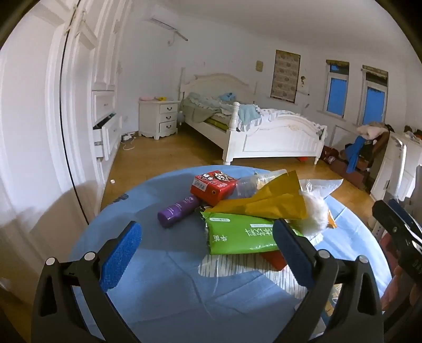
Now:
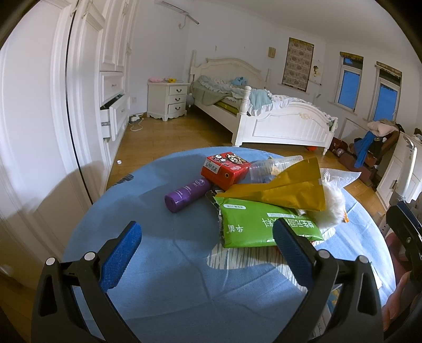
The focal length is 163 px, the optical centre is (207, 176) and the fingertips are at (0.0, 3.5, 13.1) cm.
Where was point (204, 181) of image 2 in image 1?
[193, 198]
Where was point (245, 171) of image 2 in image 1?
[231, 188]
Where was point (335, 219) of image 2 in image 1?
[318, 226]
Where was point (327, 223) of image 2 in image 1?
[311, 230]
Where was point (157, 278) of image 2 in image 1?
[153, 286]
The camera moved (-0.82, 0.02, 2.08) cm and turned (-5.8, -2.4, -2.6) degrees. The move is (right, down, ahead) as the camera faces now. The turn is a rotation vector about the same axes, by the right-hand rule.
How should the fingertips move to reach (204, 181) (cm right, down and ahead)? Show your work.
In image 1: (193, 198)
Lens distortion: small
Corrected for the turn = (193, 198) rotated by (5.8, 2.4, 2.6) degrees = (199, 181)
Disparity in x = 199 − 204 = -5 px, too small to triangulate
Depth by eye ≈ 23.2 cm
Right of the camera = (x − centre x) × depth ÷ focal length = (204 − 207) × 23.2 ÷ 163 = -0.4 cm
Down from the camera = (y − centre y) × depth ÷ focal length = (181 − 176) × 23.2 ÷ 163 = 0.7 cm
Offset = (right, down, depth) − fingertips = (-0.4, 0.7, 23.2) − (0.0, 3.5, 13.1) = (-0.4, -2.8, 10.1) cm
Between the fingers? no
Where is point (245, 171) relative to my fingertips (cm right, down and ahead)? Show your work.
In image 1: (231, 188)
Lens distortion: small
Corrected for the turn = (231, 188) rotated by (5.8, 2.4, 2.6) degrees = (238, 173)
Disparity in x = 238 − 245 = -7 px, too small to triangulate
Depth by eye ≈ 23.2 cm
Right of the camera = (x − centre x) × depth ÷ focal length = (245 − 207) × 23.2 ÷ 163 = 5.4 cm
Down from the camera = (y − centre y) × depth ÷ focal length = (171 − 176) × 23.2 ÷ 163 = -0.7 cm
Offset = (right, down, depth) − fingertips = (5.4, -0.7, 23.2) − (0.0, 3.5, 13.1) = (5.4, -4.2, 10.1) cm
Between the fingers? no
